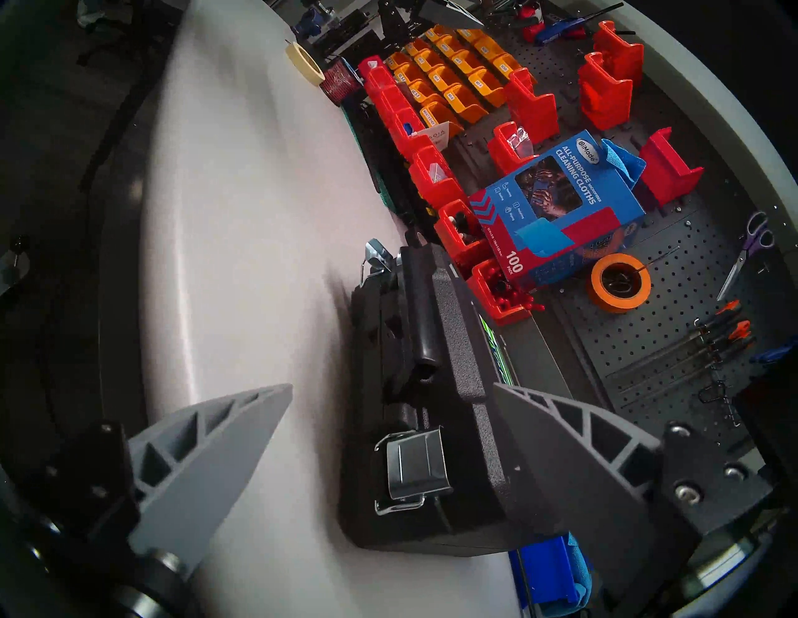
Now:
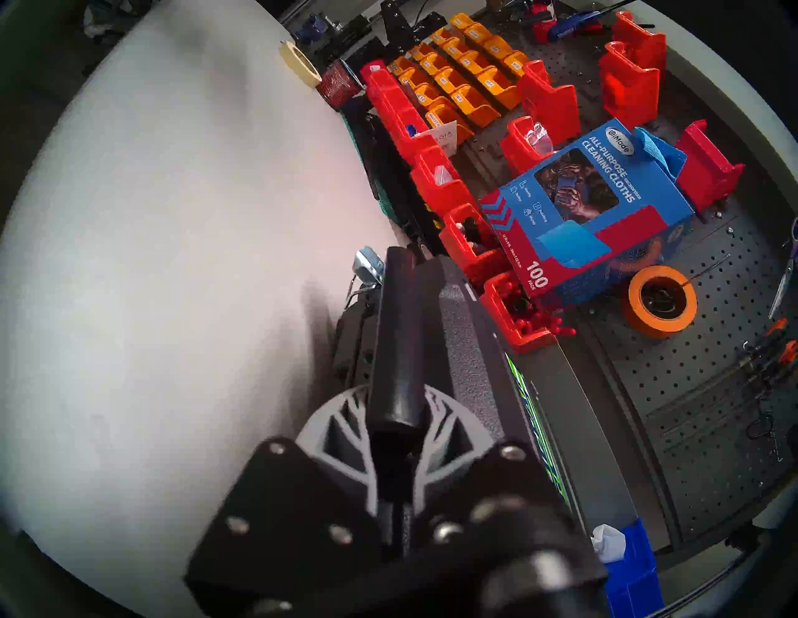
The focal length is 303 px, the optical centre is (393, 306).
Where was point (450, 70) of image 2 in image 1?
[443, 68]
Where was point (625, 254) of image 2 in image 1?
[587, 245]
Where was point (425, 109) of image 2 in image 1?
[420, 105]
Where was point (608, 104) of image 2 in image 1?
[586, 108]
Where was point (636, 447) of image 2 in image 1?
[598, 404]
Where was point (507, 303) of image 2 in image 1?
[490, 284]
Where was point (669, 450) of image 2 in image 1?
[626, 407]
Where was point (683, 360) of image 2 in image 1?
[639, 332]
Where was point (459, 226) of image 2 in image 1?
[451, 219]
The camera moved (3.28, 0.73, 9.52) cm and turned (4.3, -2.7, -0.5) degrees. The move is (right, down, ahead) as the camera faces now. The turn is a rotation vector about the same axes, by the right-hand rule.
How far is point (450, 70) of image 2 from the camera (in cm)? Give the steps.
Same point in image 1: (443, 68)
Lens distortion: too large to triangulate
Depth by eye: about 71.5 cm
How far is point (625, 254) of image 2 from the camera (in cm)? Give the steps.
Same point in image 1: (587, 245)
Lens distortion: too large to triangulate
Depth by eye: about 35.3 cm
